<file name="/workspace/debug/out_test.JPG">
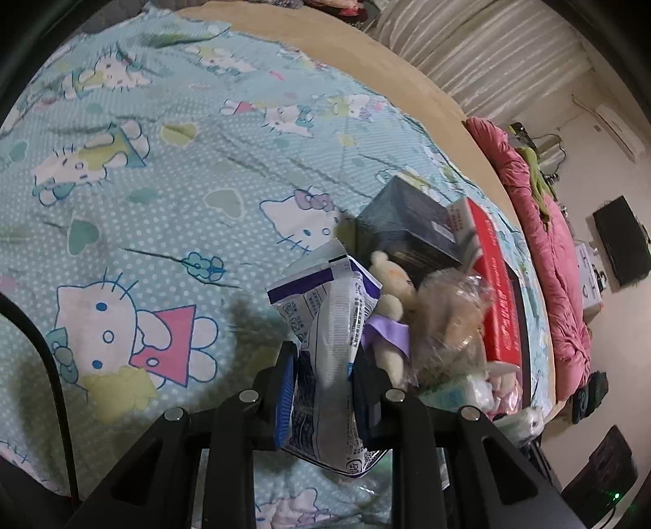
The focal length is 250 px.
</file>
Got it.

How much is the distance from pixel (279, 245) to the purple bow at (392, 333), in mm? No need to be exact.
Roughly 102mm

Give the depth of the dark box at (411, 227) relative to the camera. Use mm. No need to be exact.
Roughly 180mm

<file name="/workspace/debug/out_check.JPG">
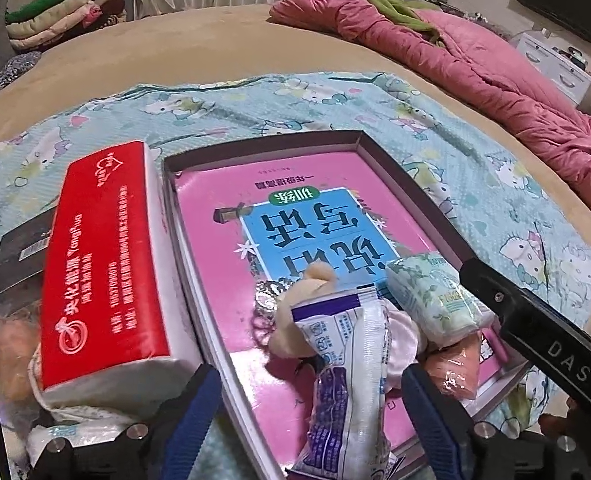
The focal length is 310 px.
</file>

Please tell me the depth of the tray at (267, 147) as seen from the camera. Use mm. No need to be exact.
Roughly 315mm

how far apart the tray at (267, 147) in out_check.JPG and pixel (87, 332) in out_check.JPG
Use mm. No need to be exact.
Roughly 255mm

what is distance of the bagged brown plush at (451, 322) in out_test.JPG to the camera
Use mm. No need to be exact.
Roughly 146mm

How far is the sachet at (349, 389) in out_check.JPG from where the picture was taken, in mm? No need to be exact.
Roughly 129mm

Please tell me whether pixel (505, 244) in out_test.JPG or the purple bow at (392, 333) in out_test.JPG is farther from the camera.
Pixel (505, 244) in out_test.JPG

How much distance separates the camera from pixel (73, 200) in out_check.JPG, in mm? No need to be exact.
Roughly 161mm

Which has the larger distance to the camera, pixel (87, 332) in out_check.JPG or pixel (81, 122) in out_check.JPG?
Pixel (81, 122) in out_check.JPG

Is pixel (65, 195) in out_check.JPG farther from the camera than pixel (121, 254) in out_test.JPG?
Yes

